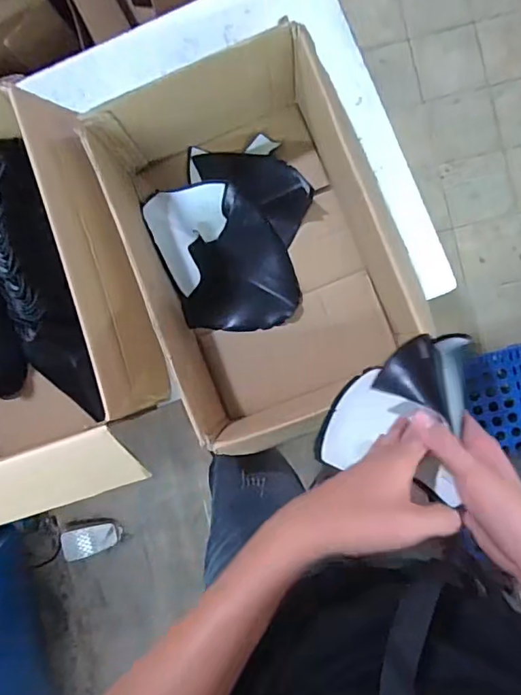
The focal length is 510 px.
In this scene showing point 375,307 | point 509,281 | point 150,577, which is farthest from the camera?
point 509,281

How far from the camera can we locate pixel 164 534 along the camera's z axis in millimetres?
1418

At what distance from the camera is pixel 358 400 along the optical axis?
552 mm

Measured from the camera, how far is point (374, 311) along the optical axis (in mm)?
808

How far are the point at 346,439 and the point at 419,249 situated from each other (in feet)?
1.412

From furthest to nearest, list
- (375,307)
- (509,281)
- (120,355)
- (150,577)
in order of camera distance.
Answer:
1. (509,281)
2. (150,577)
3. (375,307)
4. (120,355)

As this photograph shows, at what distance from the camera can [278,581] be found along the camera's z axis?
37.3 centimetres

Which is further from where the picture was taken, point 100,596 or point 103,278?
point 100,596

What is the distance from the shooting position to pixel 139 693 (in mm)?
341

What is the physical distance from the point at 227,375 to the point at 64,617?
132.0 cm

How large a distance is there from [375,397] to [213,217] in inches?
15.54

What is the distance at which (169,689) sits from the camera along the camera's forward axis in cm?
33.6

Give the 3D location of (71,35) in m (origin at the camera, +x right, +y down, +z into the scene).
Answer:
(-0.466, -0.769, 1.254)

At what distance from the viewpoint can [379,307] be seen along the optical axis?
80.4 cm

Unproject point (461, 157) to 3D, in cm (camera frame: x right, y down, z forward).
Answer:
(61.4, -58.0, 155.1)

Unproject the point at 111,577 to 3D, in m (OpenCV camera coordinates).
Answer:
(-0.414, 0.641, 1.416)

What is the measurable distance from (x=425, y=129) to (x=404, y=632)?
1.523 m

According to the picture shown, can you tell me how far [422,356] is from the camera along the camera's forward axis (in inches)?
19.70

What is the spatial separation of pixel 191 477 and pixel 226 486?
2.370 ft

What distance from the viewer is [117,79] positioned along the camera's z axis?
86.0cm

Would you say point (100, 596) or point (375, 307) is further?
point (100, 596)

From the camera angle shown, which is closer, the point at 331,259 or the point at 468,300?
the point at 331,259

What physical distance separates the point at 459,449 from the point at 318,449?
0.139m
